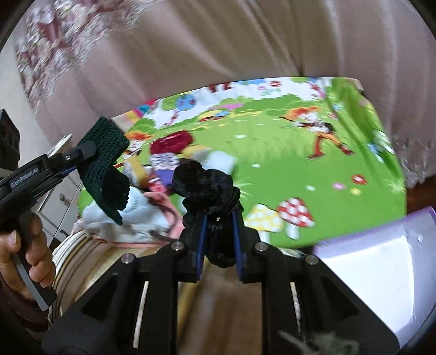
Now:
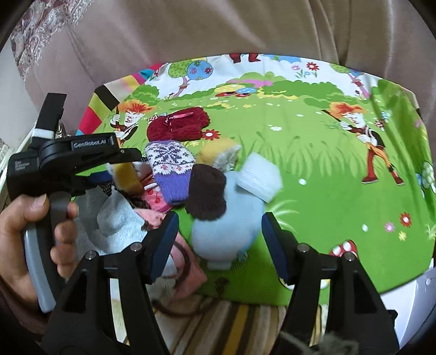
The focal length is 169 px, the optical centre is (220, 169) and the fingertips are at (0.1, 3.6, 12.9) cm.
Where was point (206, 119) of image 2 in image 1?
[191, 137]
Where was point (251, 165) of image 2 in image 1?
[214, 155]
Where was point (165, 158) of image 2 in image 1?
[163, 161]
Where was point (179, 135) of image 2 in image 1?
[172, 150]
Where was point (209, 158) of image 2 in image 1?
[188, 155]
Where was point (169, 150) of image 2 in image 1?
[165, 157]
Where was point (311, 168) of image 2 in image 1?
[265, 157]
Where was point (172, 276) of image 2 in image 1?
[166, 227]
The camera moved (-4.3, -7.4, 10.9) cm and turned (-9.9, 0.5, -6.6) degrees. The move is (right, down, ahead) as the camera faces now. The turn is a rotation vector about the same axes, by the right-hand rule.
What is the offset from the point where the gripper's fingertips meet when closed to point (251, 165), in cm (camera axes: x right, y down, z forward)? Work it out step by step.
In image 1: (214, 155)
Lens distortion: small
Corrected for the turn = (214, 155) rotated by (9.9, -0.5, 6.6) degrees = (216, 124)
Parallax in y = 124 - 165 = -41 px
Pixels from centre = 124 - 169 = -45 px
Depth = (focal length · move down - pixels from centre · move ahead) / parallax = (169 · (-7.4) - (-45) · 10.9) / (-41) = (-1250.6 - (-490.5)) / (-41) = -760.1 / (-41) = 18.5 cm
Right of the camera = (x - centre x) · depth / focal length = (251 - 220) · 18.5 / 169 = 3.4 cm
Down from the camera = (y - centre y) · depth / focal length = (165 - 169) · 18.5 / 169 = -0.4 cm
From the fingertips = (right, down, depth) - fingertips = (3.4, -0.4, 18.5) - (0.1, 3.6, 12.9) = (3.3, -4.0, 5.6) cm
Between the fingers? no
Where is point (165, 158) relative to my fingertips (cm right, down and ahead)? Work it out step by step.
In image 1: (163, 161)
Lens distortion: small
Corrected for the turn = (163, 161) rotated by (9.9, -0.5, 6.6) degrees = (163, 124)
Parallax in y = 124 - 158 = -34 px
Pixels from centre = 124 - 169 = -45 px
Depth = (focal length · move down - pixels from centre · move ahead) / parallax = (169 · (-7.4) - (-45) · 10.9) / (-34) = (-1250.6 - (-490.5)) / (-34) = -760.1 / (-34) = 22.4 cm
Right of the camera ≈ -7.5 cm
Down from the camera ≈ -1.6 cm
From the fingertips = (right, down, depth) - fingertips = (-7.5, -1.6, 22.4) - (0.1, 3.6, 12.9) = (-7.6, -5.2, 9.5) cm
Between the fingers? no
